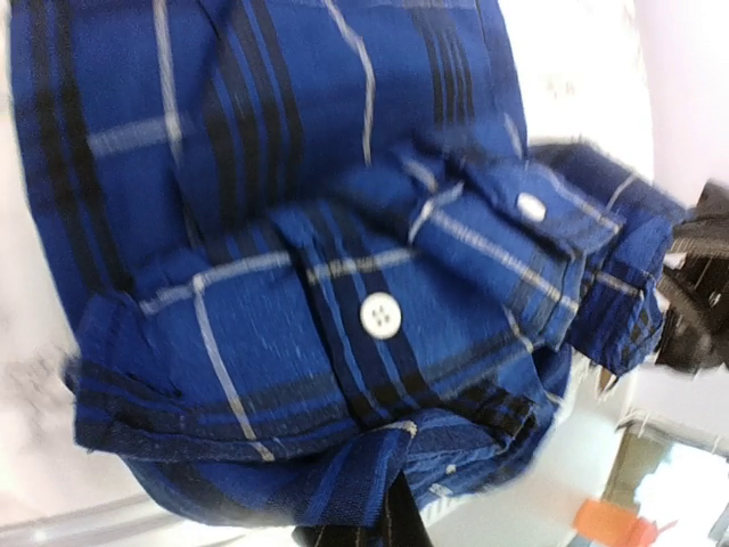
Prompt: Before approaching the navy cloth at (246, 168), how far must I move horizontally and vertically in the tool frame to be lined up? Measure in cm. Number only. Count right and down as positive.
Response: -4.4, -7.1

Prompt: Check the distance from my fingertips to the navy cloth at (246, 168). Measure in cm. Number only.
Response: 10.6

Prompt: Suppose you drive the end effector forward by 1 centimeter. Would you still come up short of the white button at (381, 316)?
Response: Yep

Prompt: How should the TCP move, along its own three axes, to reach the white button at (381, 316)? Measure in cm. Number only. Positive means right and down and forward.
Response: 0.1, -3.5, 2.9

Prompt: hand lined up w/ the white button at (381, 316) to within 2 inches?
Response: Yep

